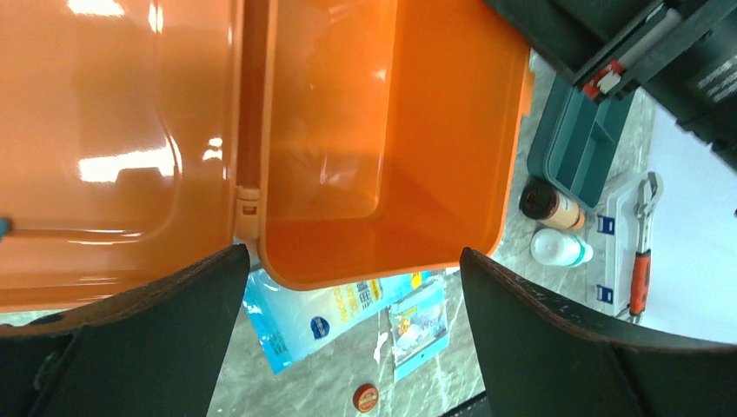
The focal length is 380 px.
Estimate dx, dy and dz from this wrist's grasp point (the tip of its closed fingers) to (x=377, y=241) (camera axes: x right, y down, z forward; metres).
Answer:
(0.013, 0.005, 0.118)

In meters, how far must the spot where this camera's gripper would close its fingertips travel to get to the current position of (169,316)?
0.072

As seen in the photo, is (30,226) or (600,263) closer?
(30,226)

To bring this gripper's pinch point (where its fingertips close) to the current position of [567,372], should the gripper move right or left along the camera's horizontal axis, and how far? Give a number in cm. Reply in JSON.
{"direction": "right", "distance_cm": 4.3}

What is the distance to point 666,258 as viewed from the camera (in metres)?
0.697

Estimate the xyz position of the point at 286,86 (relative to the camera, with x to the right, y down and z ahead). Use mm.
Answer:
(-58, -89, 268)

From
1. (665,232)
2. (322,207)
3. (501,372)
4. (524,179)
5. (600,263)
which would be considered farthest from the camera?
(665,232)

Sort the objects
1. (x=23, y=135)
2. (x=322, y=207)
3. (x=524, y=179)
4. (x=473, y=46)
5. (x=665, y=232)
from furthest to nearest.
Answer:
(x=665, y=232) → (x=524, y=179) → (x=322, y=207) → (x=473, y=46) → (x=23, y=135)

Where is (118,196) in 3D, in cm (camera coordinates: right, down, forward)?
(-15.1, -0.9, 22.5)

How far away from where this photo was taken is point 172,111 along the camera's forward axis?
0.761 ft

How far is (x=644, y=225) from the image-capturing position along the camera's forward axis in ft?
1.846

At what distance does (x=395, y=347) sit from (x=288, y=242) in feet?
0.653

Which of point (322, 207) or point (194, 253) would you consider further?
point (322, 207)

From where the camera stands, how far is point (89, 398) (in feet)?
0.217

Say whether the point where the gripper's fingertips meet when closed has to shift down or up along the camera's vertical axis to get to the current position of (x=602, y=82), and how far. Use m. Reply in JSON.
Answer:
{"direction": "up", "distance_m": 0.083}

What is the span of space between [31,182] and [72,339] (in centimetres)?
19.7

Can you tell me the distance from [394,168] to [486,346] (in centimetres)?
21.1

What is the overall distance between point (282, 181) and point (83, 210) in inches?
4.78

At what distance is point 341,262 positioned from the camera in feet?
0.722

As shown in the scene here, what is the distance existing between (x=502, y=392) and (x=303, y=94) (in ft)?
0.775

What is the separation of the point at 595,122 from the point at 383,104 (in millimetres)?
335

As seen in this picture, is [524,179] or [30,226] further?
[524,179]

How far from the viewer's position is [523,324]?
0.089m

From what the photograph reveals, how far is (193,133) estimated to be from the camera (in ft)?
0.788

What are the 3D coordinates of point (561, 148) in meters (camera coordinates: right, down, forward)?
(0.256, -0.083, 0.491)

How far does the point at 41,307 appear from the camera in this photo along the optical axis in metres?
0.203

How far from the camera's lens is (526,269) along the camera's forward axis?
1.621 ft
